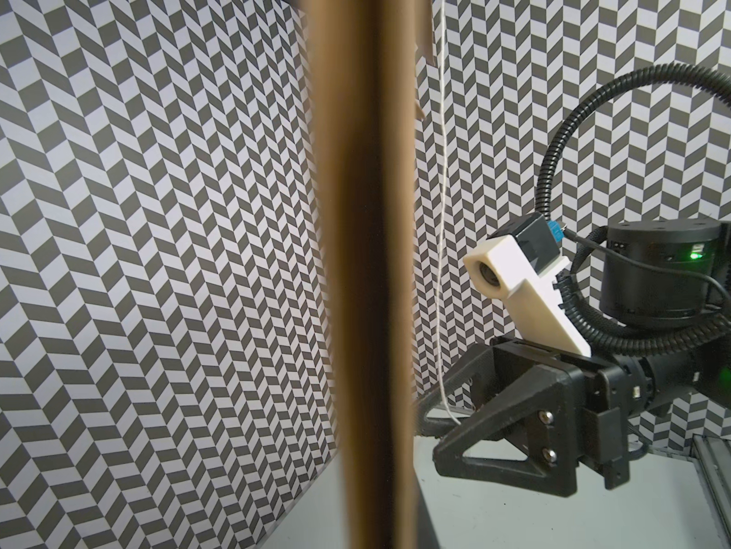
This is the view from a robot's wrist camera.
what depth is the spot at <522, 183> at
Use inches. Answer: About 23.8in
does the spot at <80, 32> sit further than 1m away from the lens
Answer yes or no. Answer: No
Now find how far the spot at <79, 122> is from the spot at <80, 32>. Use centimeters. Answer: About 10.1cm
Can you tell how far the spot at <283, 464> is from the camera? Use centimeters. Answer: About 66.1cm
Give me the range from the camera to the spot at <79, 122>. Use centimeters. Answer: About 39.8cm
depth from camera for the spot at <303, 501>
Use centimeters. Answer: About 61.0cm
